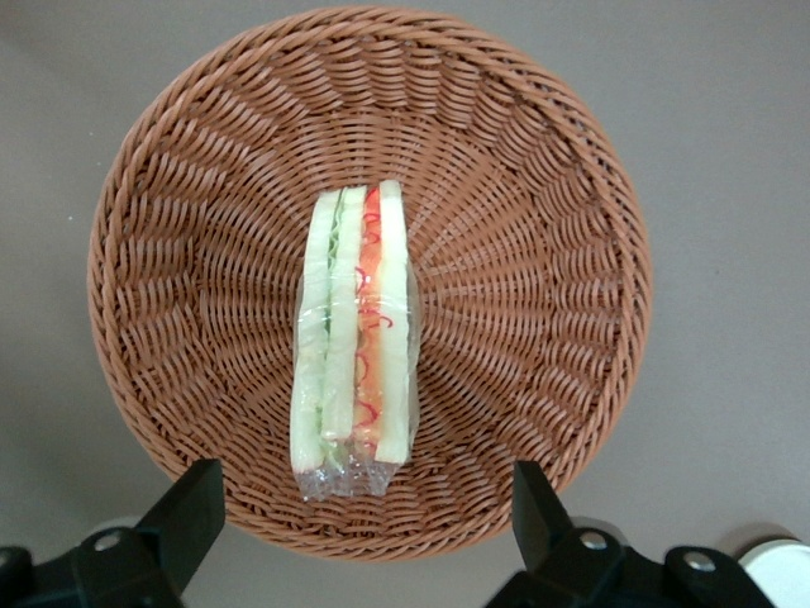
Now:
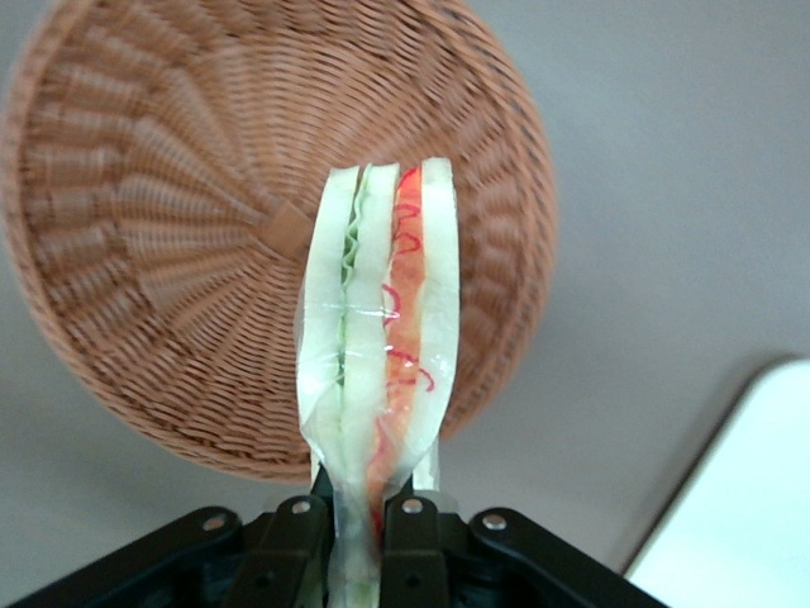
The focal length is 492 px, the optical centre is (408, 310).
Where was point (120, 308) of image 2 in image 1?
[173, 324]
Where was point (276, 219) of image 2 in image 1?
hidden
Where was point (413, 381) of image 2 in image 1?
moved
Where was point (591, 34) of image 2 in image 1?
[691, 203]
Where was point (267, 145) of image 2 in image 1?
hidden
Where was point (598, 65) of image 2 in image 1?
[689, 229]
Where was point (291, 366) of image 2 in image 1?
hidden
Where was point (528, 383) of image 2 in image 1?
hidden
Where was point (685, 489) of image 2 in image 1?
out of view
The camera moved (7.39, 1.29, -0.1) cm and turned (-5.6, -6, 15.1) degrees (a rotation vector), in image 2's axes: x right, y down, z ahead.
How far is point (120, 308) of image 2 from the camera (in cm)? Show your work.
In image 1: (173, 324)
Lens distortion: small
Without the rotation = (173, 324) rotated by (5.6, 6, -15.1) degrees = (239, 328)
Shift in x = 239 − 120 = 119 px
Pixels from centre = 239 − 408 = -169 px
Depth = (focal length × move right − pixels from centre × move ahead) / shift = (492 × 7.39 − (-169) × (-0.1)) / 119 = (3635.88 − 16.9) / 119 = 3618.98 / 119 = 30.4 cm
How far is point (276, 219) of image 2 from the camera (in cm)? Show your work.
In image 1: hidden, so can't triangulate
Depth by eye ≈ 29.6 cm
